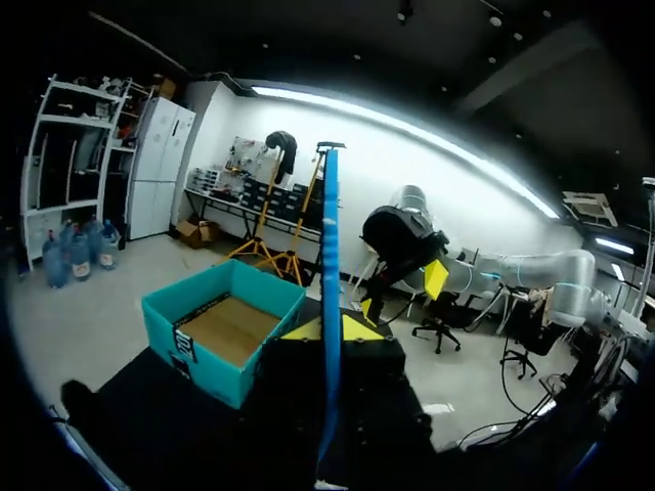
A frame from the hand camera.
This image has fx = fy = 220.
- The spot at [443, 185] is how far from the spot at [378, 206]? [metres] Return JSON.
- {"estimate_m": 1.10}
- How far away from the viewer does the spot at [260, 190] sit? [metres] Return JSON.
- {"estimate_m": 2.76}
- Is the spot at [202, 256] in front of the spot at [443, 185], as seen from the camera? Return JSON.
- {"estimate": true}
